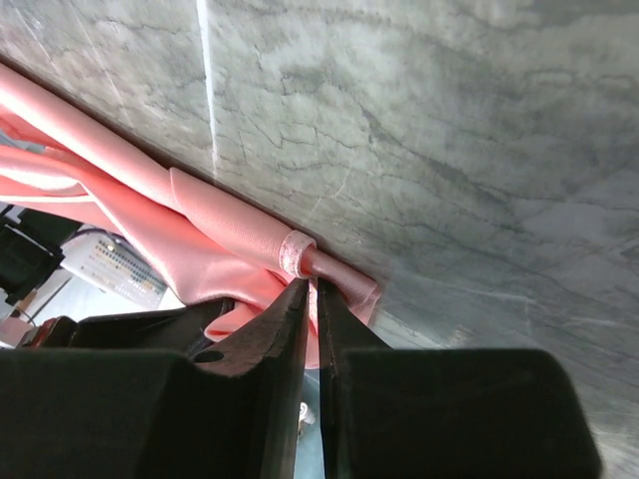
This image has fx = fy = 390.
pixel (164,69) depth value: 9 centimeters
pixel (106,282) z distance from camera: 98 centimeters
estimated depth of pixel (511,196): 6 centimeters
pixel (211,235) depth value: 15 centimeters
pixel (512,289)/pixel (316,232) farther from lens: pixel (316,232)
